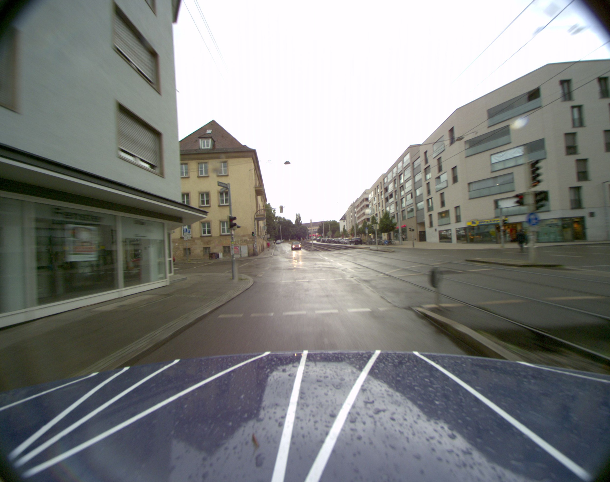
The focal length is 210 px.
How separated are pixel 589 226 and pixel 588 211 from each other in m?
1.57

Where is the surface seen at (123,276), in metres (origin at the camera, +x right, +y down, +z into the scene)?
(-8.59, 1.54, 10.08)

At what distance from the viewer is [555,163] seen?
22633 millimetres

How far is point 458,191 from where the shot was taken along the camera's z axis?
30493mm

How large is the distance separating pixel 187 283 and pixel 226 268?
23.9 ft

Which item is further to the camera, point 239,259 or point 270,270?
point 239,259

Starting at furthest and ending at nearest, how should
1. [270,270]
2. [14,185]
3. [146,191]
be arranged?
[270,270]
[146,191]
[14,185]

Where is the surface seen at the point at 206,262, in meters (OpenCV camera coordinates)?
(-10.31, 1.93, 22.28)

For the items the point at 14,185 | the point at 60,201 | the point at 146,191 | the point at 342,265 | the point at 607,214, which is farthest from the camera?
the point at 607,214

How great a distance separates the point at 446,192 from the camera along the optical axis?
33306mm

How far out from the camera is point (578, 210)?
881 inches

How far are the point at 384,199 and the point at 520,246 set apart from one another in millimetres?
49092

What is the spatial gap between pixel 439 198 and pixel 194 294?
3937 centimetres

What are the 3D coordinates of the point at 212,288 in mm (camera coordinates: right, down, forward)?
(-3493, 1674, 7993)

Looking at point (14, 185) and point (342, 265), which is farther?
point (342, 265)

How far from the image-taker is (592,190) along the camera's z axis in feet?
73.1

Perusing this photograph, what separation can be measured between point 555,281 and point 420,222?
138 feet

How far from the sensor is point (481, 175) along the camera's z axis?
27.7 meters

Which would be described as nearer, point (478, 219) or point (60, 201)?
point (60, 201)

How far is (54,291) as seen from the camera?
5.47 meters

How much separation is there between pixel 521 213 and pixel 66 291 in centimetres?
3746

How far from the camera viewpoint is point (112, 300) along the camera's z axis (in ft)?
18.8

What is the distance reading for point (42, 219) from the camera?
14.5 ft
